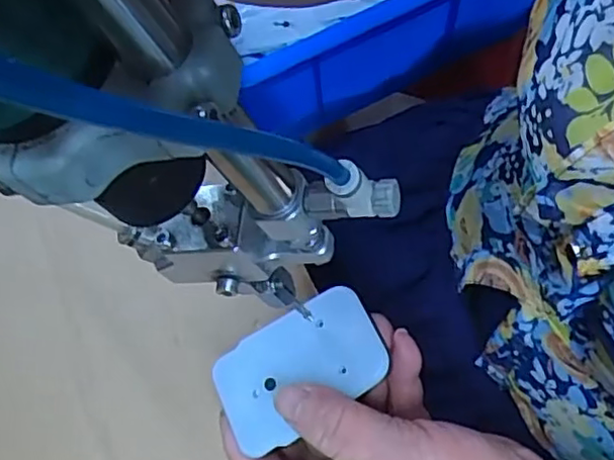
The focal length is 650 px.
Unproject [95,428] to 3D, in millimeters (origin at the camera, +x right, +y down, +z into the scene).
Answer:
(-101, 95, 317)

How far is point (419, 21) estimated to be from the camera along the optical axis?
0.57 meters

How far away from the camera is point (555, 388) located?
34.4 cm

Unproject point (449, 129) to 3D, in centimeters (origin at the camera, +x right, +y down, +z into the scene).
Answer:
(11.4, -8.0, 51.8)

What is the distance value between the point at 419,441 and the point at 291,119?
46.1cm

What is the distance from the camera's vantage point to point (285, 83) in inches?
21.98

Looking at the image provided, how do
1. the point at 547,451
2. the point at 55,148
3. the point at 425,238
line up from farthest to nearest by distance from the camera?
the point at 425,238 → the point at 547,451 → the point at 55,148

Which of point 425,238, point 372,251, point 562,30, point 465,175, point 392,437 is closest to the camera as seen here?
point 392,437

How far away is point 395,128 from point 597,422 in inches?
13.01

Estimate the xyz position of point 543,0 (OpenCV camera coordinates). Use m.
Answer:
(0.101, -0.098, 0.273)

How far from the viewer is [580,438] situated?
0.35m

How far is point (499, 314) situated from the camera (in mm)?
369

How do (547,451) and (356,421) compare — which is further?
(547,451)

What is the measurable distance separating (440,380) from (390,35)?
0.978 feet

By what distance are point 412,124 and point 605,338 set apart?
13.34 inches

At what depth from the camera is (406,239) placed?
20.69 inches

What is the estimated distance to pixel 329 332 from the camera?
0.849 feet

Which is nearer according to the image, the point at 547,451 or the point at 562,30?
the point at 562,30

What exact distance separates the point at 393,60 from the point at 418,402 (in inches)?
16.41

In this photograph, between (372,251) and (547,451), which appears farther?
(372,251)

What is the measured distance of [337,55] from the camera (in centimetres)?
56.5

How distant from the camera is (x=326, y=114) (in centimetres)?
66.0
